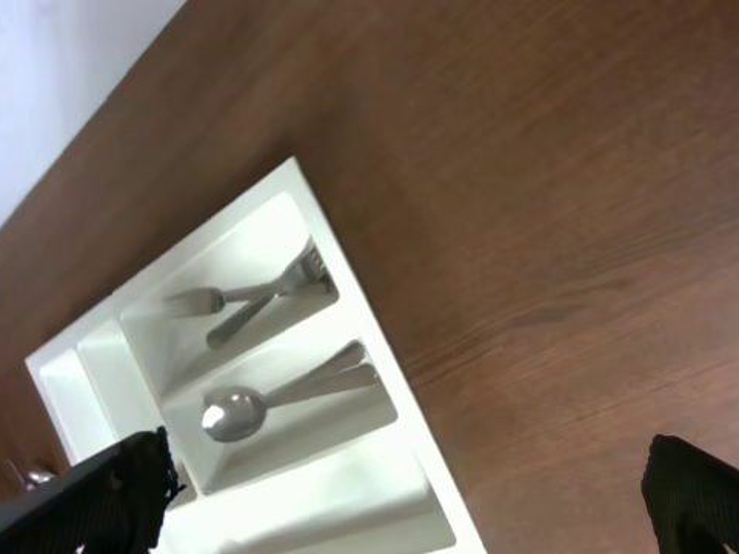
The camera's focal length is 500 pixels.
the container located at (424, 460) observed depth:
36.8 cm
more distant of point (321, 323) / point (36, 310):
point (36, 310)
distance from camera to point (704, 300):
31.4 cm
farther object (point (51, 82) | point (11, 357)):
point (11, 357)
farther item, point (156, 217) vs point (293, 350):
point (156, 217)
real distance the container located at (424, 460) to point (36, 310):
55.4 cm
